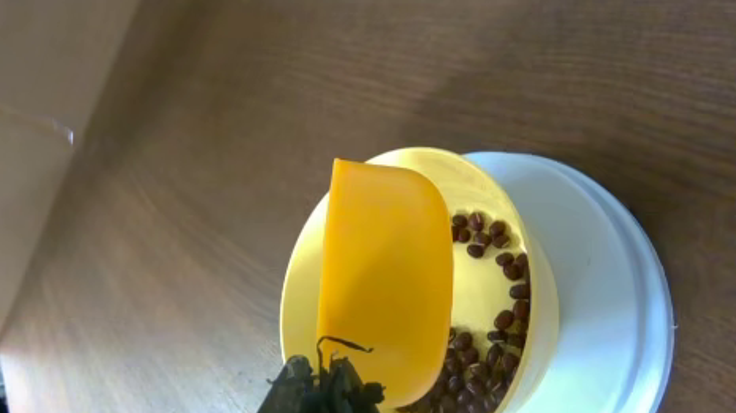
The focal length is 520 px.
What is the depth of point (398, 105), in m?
0.34
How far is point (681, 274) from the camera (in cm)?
20.1
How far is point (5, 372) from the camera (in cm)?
79.9
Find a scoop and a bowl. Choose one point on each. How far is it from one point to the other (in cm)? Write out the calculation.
Scoop: pixel (386, 242), depth ≈ 12.8 cm
Bowl: pixel (461, 178), depth ≈ 20.0 cm
Gap in the image plane ≈ 4.2 cm
Depth gap = 20.0 - 12.8 = 7.2 cm
Total distance = √(gap in the image plane² + depth gap²) = √(4.2² + 7.2²) = 8.3 cm
